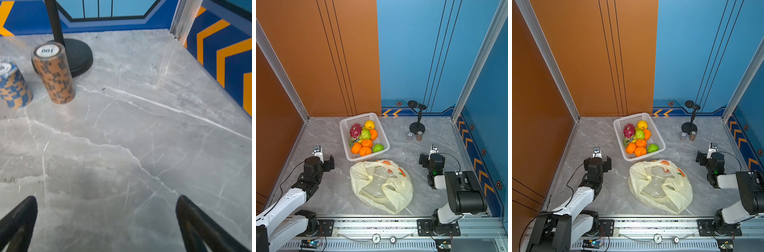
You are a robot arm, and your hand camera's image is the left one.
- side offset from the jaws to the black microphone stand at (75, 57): Left by 5.2 centimeters
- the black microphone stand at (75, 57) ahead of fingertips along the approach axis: 21.5 centimeters
